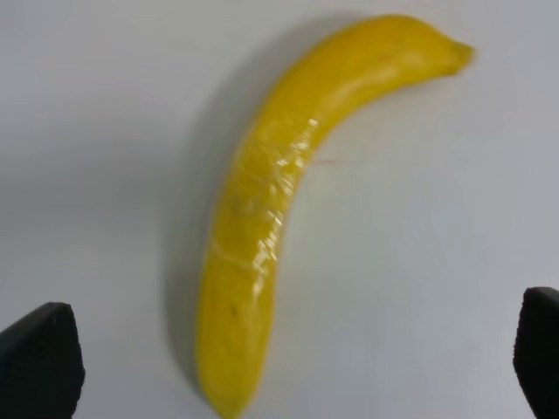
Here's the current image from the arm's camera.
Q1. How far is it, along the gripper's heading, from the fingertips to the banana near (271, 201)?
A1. Approximately 7.8 centimetres.

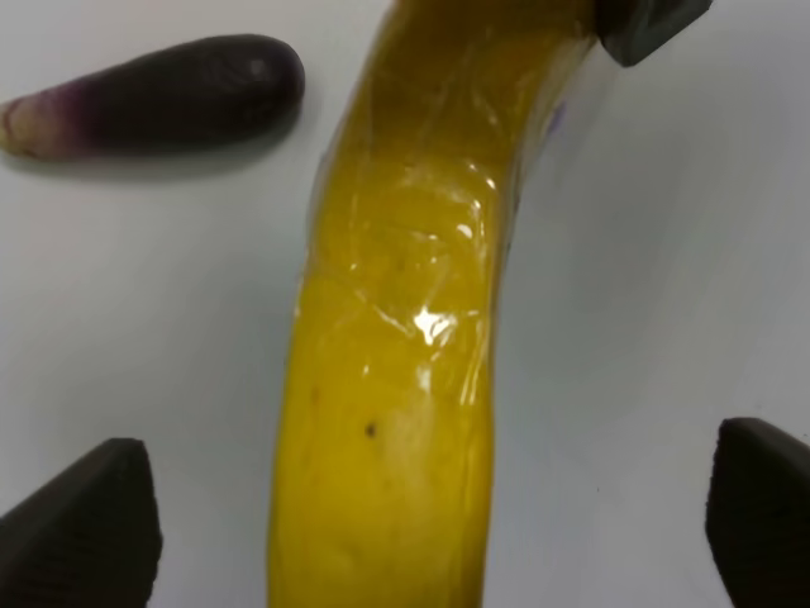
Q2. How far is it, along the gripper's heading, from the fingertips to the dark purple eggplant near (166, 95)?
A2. Approximately 21.9 centimetres.

